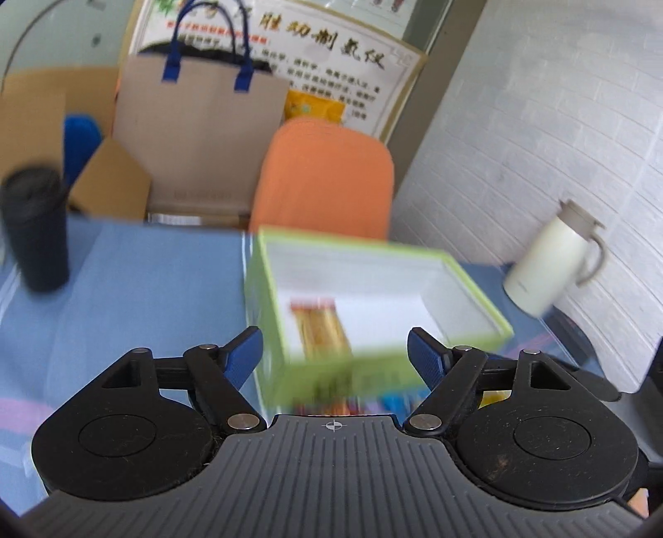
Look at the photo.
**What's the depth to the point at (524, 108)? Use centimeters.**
70.9 cm

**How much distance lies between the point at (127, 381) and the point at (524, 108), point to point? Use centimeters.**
100.6 cm

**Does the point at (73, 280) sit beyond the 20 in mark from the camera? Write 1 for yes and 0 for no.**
0

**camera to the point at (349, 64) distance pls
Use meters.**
0.863 m

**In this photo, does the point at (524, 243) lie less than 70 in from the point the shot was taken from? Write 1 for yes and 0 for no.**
1

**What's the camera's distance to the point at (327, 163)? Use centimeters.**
70.9 cm

